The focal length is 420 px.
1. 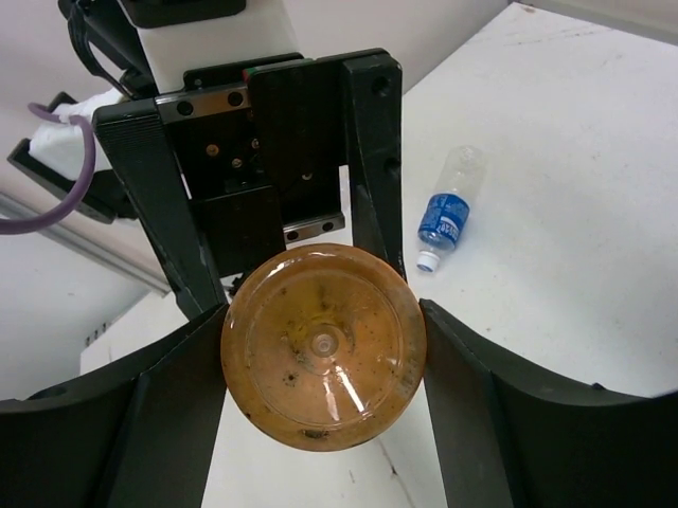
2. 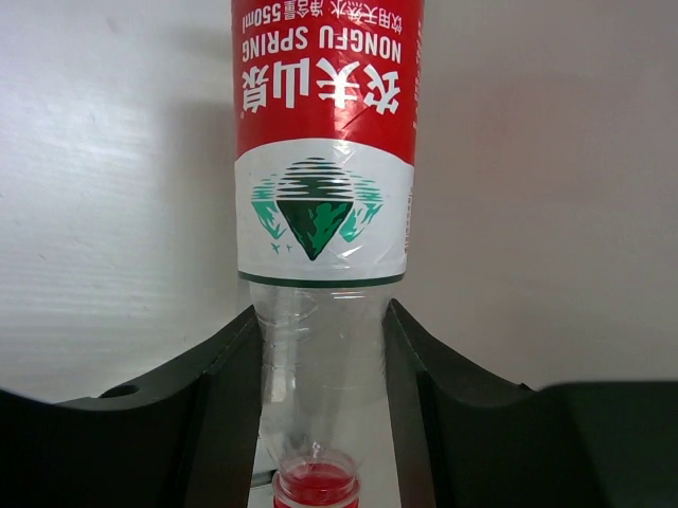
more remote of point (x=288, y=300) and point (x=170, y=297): Point (x=170, y=297)
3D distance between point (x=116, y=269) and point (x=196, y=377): 12.6 centimetres
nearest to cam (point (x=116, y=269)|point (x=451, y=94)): Point (x=116, y=269)
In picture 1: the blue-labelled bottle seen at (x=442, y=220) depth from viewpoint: 61.0 centimetres
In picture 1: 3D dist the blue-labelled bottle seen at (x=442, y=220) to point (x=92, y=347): 90.2 centimetres
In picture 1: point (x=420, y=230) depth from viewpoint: 63.1 centimetres
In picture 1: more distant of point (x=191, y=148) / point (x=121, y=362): Point (x=191, y=148)
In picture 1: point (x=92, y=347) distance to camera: 101.7 centimetres
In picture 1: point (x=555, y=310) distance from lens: 52.4 centimetres
